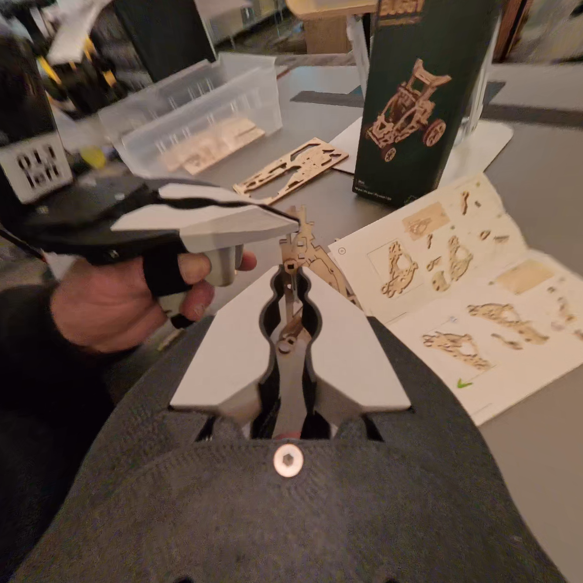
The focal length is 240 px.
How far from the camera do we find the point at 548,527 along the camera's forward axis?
134mm

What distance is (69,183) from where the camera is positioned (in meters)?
0.169

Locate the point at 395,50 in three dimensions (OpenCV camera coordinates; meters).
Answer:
(0.090, -0.207, 0.210)

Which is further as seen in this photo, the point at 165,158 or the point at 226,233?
the point at 165,158

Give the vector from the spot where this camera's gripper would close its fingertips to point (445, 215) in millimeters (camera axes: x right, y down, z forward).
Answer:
(140, -54, 71)

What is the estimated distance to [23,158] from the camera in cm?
13.7

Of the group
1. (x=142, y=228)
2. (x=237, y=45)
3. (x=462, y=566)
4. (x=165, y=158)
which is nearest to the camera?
(x=462, y=566)

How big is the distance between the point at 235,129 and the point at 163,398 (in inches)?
19.55

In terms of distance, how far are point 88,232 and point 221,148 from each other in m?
0.390

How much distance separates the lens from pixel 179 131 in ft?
1.264

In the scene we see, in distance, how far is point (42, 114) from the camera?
13.7cm

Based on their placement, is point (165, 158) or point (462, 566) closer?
point (462, 566)

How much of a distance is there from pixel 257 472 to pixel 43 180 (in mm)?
207

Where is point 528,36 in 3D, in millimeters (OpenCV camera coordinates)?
(1898, -2044, 1961)

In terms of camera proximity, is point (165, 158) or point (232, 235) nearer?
point (232, 235)

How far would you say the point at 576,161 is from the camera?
0.888 ft

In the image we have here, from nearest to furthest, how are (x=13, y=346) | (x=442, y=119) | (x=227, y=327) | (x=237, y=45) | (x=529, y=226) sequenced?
(x=227, y=327) → (x=13, y=346) → (x=442, y=119) → (x=529, y=226) → (x=237, y=45)

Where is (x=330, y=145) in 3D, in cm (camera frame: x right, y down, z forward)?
(6.3, -23.3, 39.1)

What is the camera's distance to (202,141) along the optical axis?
1.374ft

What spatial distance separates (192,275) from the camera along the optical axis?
15.4 centimetres

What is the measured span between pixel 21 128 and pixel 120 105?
476 millimetres

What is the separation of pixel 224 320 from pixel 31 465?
0.668 ft

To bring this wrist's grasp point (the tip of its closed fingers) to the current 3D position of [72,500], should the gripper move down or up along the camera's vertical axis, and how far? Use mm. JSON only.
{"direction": "down", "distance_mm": 55}

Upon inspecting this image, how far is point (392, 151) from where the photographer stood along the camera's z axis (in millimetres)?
255

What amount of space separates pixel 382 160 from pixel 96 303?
29.4 centimetres

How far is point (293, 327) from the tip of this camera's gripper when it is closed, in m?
0.038

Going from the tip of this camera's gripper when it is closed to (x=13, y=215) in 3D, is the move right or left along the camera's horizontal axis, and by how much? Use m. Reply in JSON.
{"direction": "left", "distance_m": 0.168}
